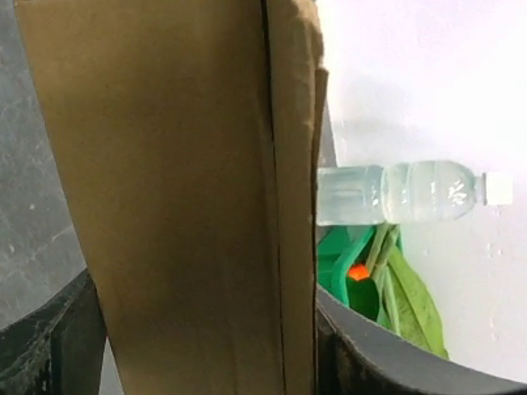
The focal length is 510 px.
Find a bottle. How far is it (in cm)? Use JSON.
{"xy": [433, 188], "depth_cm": 50.0}
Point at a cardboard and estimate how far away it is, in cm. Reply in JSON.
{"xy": [171, 43], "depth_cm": 9.8}
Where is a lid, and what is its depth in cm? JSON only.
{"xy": [497, 182], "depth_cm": 48.3}
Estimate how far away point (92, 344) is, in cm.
12.2
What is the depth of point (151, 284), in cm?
12.4
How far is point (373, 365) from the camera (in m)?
0.08
